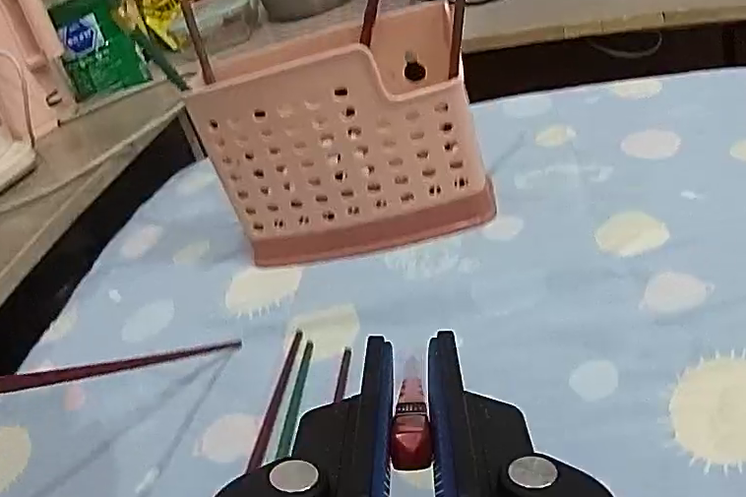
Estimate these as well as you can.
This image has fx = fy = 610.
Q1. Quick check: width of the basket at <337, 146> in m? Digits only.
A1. 0.181

